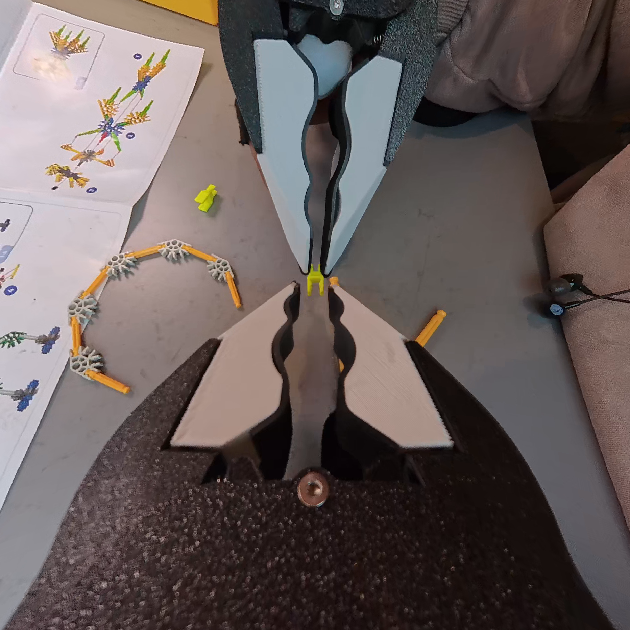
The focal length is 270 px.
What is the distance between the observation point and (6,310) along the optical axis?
0.544 feet

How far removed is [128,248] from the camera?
18.7 centimetres

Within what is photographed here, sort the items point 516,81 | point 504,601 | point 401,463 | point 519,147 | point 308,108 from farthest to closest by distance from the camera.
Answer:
point 519,147, point 516,81, point 308,108, point 401,463, point 504,601

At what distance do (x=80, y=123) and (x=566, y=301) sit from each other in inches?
15.36

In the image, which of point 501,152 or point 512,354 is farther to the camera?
point 501,152

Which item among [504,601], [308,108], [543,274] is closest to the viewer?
[504,601]

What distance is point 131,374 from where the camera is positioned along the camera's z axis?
0.16 metres

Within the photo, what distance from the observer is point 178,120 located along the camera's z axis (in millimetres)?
233

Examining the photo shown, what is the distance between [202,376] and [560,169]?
453mm

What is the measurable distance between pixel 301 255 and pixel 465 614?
0.465 feet

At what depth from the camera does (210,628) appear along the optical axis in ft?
0.12

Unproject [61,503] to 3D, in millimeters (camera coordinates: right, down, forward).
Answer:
(-123, 91, 133)

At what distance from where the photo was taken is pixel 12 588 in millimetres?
121

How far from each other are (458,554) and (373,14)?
17.4 centimetres

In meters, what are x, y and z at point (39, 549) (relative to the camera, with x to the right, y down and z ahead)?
(-0.127, 0.107, 0.126)

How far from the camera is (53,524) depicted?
0.426ft

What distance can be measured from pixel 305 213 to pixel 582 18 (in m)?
0.26

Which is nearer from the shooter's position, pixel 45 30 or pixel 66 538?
pixel 66 538

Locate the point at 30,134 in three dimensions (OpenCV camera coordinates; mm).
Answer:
(-223, -142, 216)

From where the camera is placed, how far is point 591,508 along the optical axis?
0.14m

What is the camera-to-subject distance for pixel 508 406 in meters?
0.16

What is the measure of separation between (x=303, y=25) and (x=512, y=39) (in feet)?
0.63

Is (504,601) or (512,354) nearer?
(504,601)
